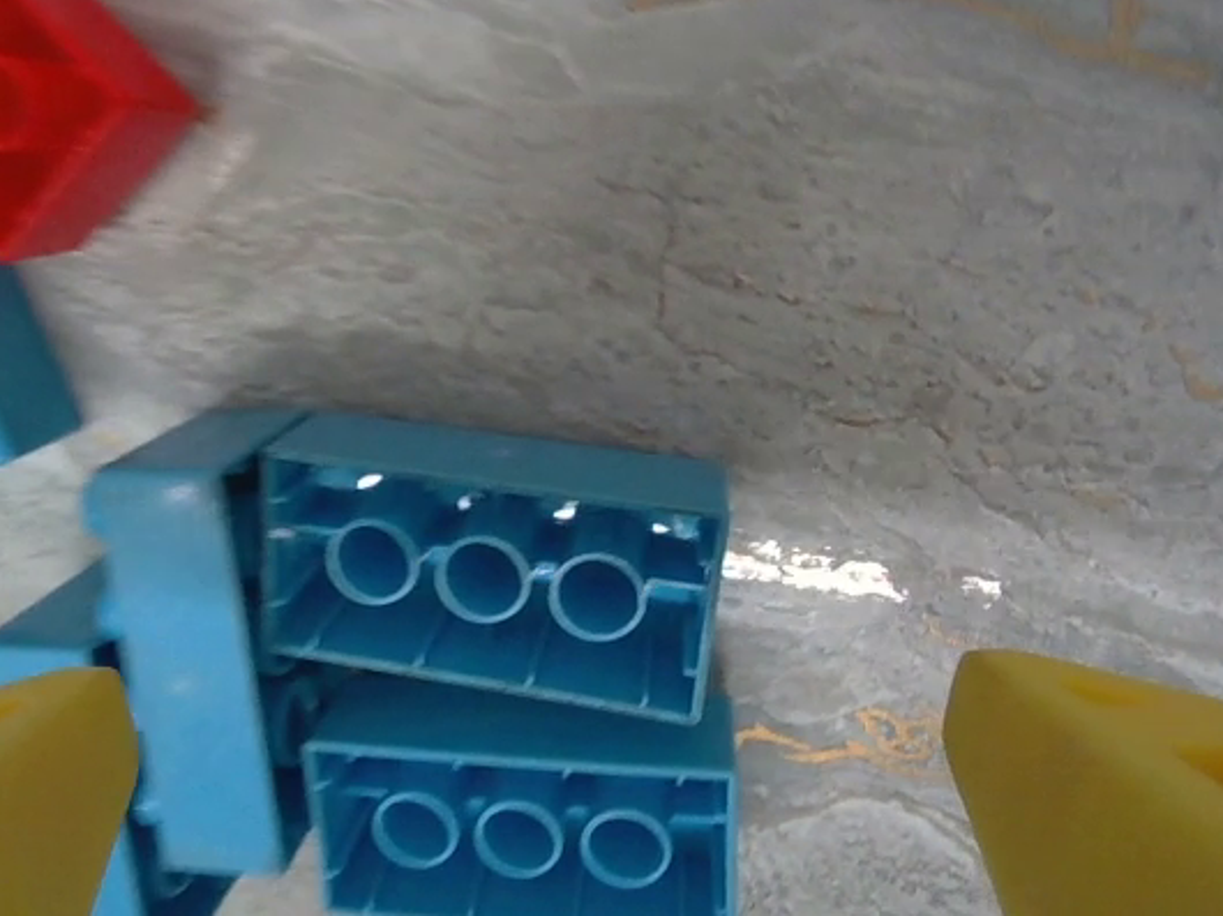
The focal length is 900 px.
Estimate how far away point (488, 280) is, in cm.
13.8
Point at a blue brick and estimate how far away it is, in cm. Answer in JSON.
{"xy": [458, 806], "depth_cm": 13.6}
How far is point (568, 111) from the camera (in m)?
0.130
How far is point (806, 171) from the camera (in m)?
0.126
